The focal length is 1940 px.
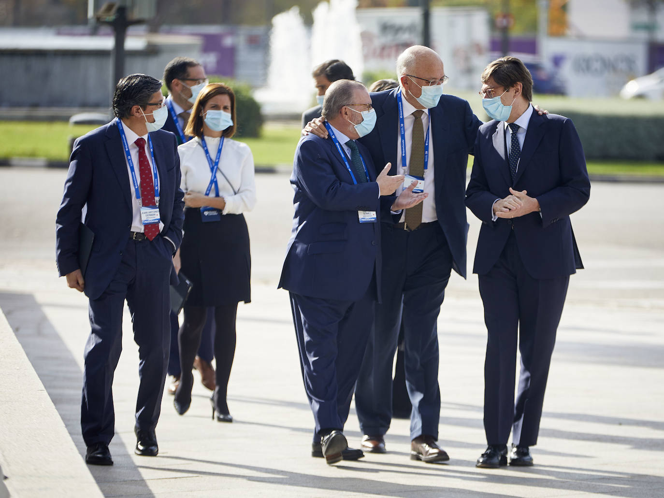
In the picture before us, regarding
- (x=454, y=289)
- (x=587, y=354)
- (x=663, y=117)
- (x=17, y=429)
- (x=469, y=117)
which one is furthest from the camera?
(x=663, y=117)

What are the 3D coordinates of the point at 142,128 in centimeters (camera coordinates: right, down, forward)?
(-99, -63, 1013)

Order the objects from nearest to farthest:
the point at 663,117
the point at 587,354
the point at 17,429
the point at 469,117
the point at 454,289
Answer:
1. the point at 17,429
2. the point at 469,117
3. the point at 587,354
4. the point at 454,289
5. the point at 663,117

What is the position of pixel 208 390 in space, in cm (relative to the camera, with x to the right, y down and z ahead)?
(-89, 102, 1398)

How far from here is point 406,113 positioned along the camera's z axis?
1116 centimetres

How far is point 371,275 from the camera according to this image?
10523 mm

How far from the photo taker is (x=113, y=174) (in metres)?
9.86

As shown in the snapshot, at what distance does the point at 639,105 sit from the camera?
5603 centimetres

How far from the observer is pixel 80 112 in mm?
56750

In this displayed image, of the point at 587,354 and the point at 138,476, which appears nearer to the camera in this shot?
the point at 138,476

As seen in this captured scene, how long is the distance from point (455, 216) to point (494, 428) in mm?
1267

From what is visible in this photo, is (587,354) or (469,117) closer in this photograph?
(469,117)

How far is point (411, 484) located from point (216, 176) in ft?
11.0

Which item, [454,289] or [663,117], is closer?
[454,289]

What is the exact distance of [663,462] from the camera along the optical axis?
10602 millimetres

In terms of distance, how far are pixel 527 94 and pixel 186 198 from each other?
8.72 feet

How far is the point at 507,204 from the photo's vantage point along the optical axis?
10.2 metres

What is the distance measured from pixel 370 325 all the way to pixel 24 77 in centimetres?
5048

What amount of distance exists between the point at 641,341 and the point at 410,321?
6834mm

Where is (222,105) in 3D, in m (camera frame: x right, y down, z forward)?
(-0.70, -0.92, 12.34)

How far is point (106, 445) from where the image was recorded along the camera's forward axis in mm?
9898

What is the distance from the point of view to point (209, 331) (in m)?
13.9

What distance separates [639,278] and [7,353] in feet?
50.6
